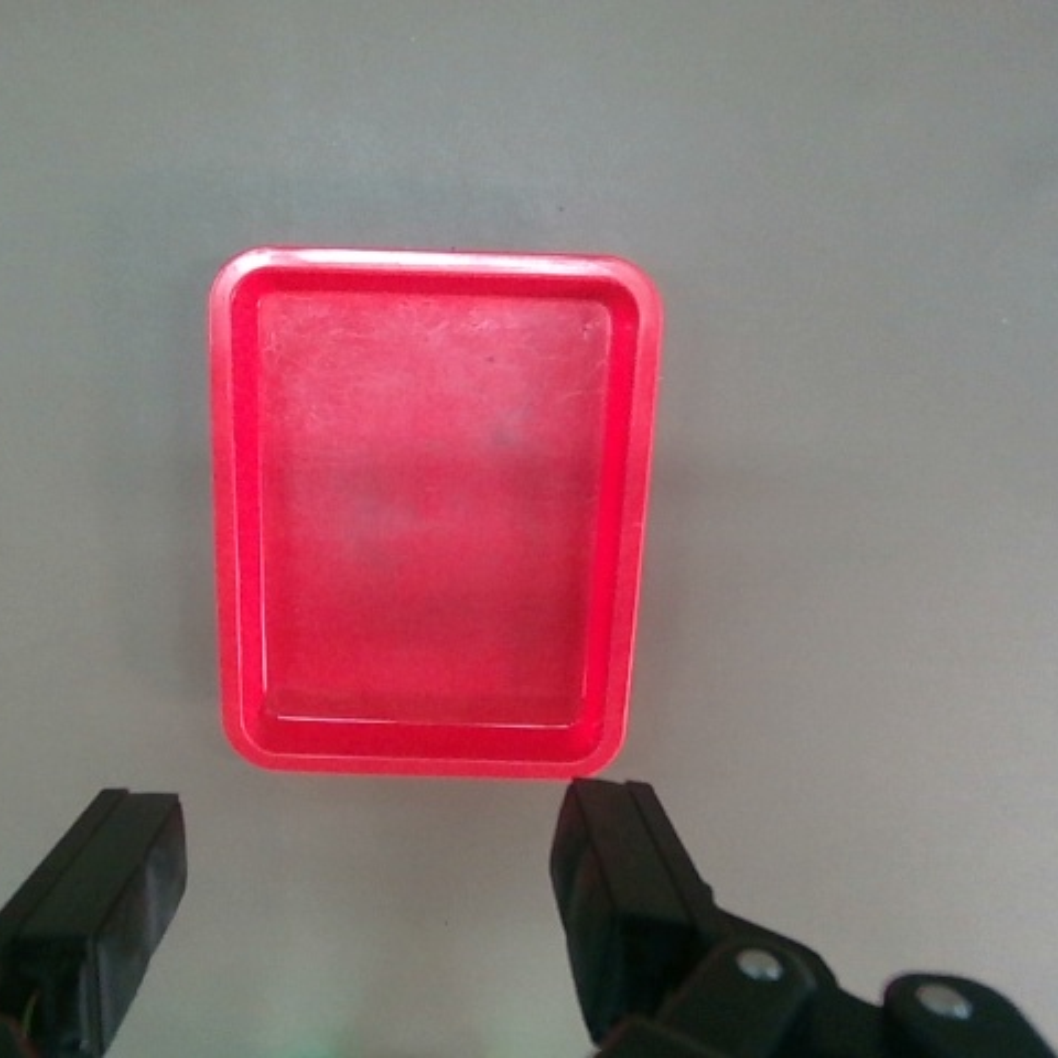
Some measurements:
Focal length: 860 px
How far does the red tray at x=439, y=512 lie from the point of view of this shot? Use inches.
around 21.8 in
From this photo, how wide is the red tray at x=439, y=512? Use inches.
around 10.4 in
